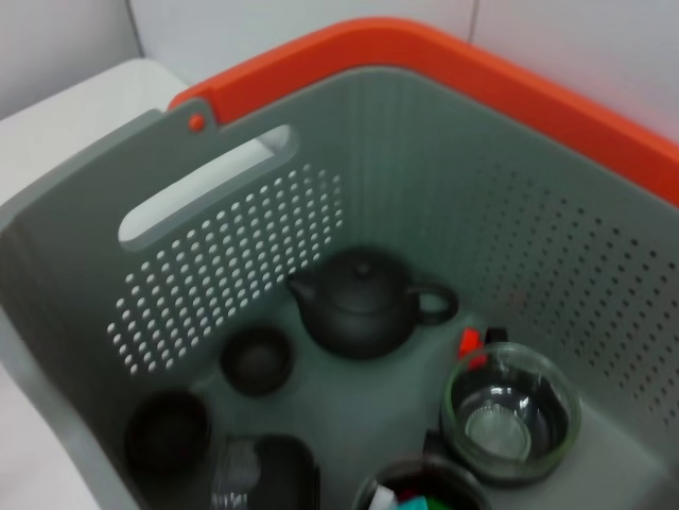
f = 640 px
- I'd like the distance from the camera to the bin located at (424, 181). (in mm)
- ~392 mm.
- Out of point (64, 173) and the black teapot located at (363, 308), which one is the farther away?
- The black teapot located at (363, 308).
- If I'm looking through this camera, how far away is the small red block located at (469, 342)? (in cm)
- ~41.8 cm.
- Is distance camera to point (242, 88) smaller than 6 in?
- No.
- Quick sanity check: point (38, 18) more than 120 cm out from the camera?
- No.
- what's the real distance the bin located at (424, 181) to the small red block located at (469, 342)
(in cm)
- ~11.0 cm.
